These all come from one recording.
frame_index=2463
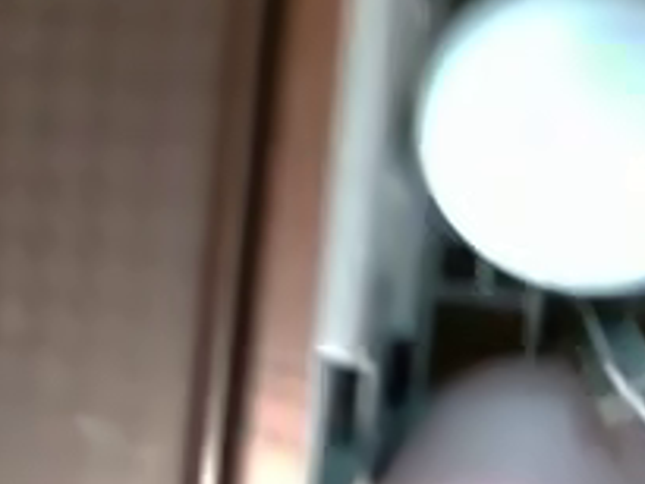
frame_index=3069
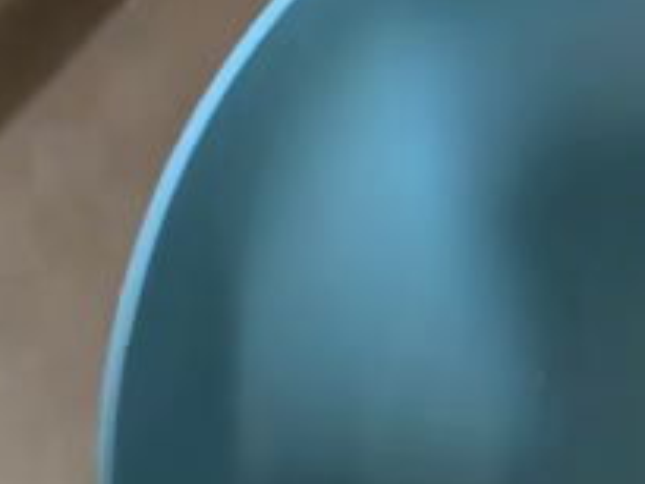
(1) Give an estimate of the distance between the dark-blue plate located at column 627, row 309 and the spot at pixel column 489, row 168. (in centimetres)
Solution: 3.4
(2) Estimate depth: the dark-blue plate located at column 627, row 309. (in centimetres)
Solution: 17.7
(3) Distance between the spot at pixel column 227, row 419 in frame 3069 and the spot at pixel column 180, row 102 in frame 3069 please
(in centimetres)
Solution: 6.5
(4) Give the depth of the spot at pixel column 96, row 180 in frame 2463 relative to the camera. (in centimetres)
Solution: 31.3
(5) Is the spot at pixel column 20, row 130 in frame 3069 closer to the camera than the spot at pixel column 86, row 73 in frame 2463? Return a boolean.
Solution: true
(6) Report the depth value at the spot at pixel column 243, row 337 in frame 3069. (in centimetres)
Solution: 14.3
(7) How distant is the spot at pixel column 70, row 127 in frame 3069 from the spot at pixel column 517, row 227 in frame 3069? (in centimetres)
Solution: 7.6
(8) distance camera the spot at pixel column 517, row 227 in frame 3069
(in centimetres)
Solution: 17.1
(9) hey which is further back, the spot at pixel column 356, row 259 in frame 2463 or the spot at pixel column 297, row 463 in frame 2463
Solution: spot at pixel column 297, row 463 in frame 2463
